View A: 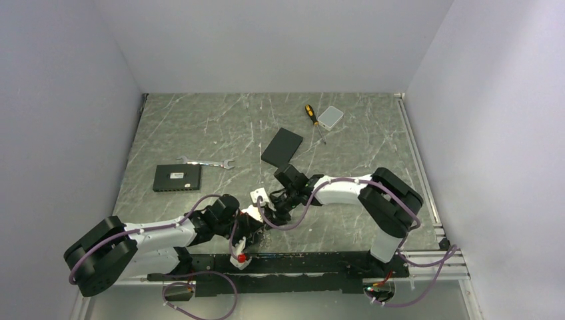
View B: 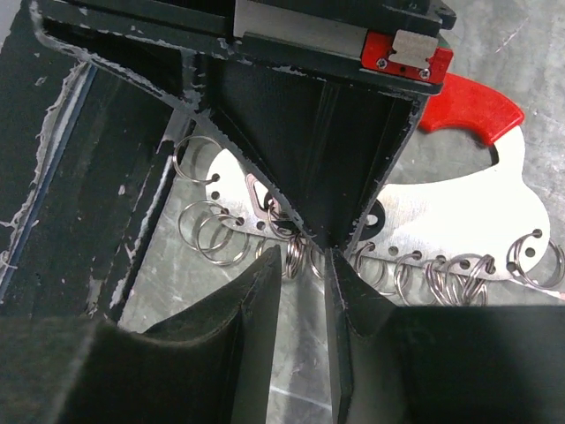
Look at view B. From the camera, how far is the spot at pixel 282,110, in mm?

~115 millimetres

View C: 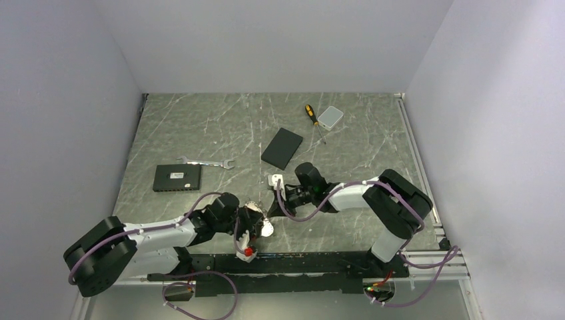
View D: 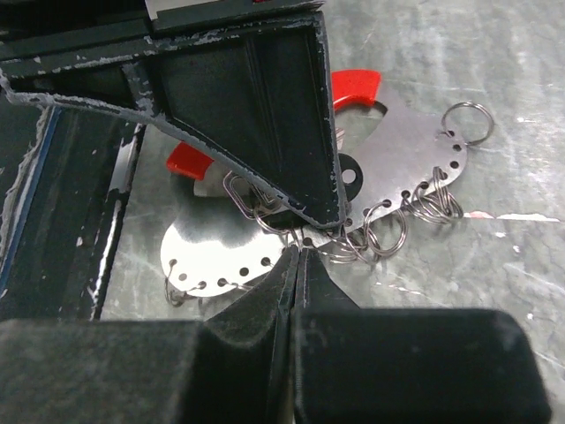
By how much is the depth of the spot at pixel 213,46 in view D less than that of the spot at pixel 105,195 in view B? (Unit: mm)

78 millimetres

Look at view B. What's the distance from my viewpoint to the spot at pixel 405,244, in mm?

~165 millimetres

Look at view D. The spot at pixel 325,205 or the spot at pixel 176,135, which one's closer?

the spot at pixel 176,135

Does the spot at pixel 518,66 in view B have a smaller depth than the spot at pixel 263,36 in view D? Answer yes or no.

no

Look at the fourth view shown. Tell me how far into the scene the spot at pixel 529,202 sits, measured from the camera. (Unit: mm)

~164 millimetres

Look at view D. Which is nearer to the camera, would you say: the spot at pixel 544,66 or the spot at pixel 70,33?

the spot at pixel 70,33

